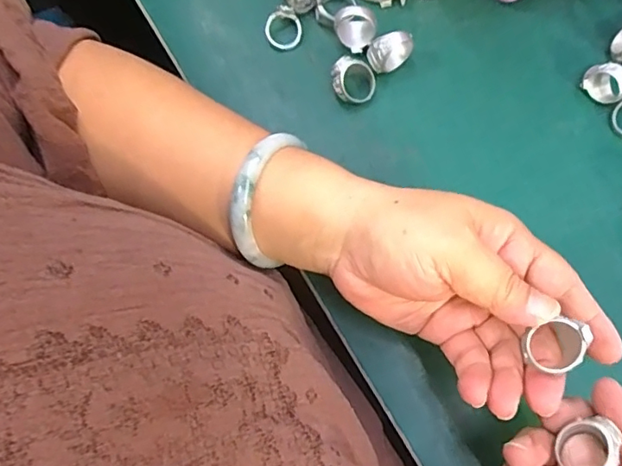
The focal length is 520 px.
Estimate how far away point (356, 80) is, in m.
0.311
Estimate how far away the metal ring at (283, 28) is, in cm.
33.5
